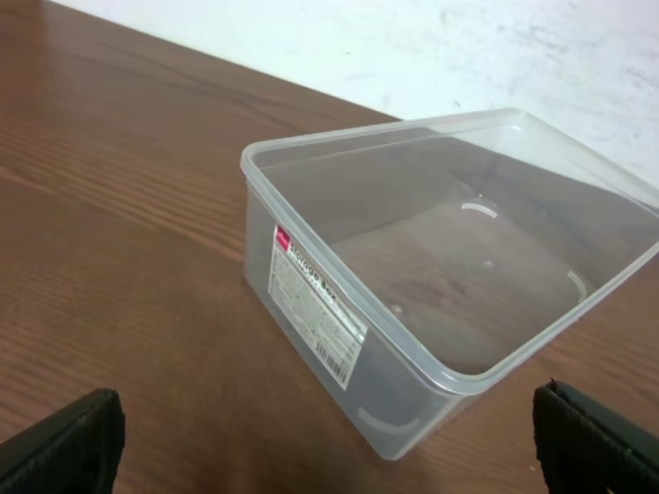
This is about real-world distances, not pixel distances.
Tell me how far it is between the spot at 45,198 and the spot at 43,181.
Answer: Around 2.1 centimeters, point to point.
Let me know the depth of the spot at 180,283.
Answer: About 30.6 centimeters.
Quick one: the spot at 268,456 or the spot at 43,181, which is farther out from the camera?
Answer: The spot at 43,181, by depth.
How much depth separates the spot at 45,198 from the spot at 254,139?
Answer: The gap is 13.3 centimeters.
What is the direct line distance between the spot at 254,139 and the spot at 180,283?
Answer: Approximately 21.7 centimeters.
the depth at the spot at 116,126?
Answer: About 43.2 centimeters from the camera.
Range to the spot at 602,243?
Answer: 39.3 centimeters.
